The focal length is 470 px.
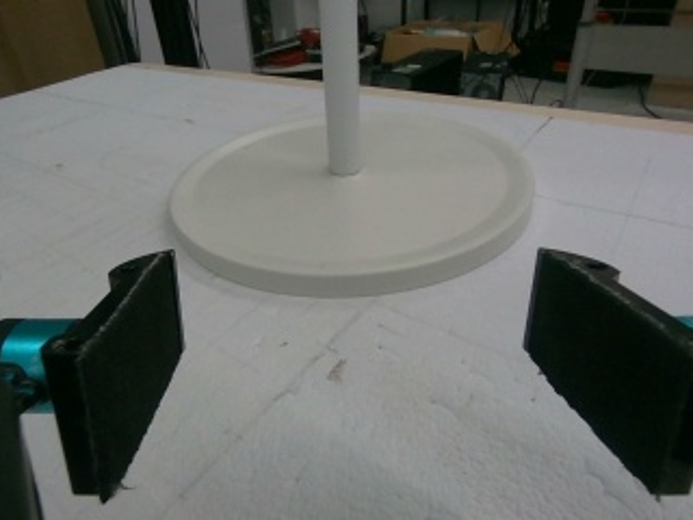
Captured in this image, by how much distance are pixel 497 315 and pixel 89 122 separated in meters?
0.427

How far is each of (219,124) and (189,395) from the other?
11.76 inches

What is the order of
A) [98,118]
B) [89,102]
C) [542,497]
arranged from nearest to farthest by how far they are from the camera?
[542,497], [98,118], [89,102]

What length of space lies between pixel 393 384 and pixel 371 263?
5.8cm

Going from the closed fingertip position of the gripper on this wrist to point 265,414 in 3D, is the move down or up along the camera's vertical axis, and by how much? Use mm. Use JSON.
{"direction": "down", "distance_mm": 45}

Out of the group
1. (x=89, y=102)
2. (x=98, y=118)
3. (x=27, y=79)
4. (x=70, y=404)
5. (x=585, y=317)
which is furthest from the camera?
(x=27, y=79)

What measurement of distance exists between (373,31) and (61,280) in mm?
2842

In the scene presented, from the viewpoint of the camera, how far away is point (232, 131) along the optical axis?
0.388 metres

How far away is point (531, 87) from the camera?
84.15 inches

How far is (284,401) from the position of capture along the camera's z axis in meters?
0.159

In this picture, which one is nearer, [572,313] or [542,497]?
[572,313]

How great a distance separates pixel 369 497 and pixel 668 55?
6.166ft

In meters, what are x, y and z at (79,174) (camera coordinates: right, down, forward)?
(-0.199, -0.064, 0.332)

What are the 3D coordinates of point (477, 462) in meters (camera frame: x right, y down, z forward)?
(0.037, 0.059, 0.140)

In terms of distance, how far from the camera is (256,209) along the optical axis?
251mm

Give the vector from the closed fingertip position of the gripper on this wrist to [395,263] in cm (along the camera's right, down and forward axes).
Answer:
(2.2, -0.5, 9.1)

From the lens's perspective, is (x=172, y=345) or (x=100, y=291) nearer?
(x=172, y=345)

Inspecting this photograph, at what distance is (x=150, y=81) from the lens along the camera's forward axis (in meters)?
0.561

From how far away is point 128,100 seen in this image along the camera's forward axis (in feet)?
1.619

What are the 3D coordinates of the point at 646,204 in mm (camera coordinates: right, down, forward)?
(153, -29, 256)

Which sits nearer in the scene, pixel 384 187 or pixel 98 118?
pixel 384 187

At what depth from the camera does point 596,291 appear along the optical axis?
0.276 feet

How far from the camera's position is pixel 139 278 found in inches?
3.24

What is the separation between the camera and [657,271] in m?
0.210

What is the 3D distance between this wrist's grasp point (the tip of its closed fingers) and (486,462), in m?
0.072

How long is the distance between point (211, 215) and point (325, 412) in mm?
135

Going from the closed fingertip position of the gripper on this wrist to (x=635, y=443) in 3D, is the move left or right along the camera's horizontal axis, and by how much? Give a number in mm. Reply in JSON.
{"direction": "right", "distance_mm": 45}
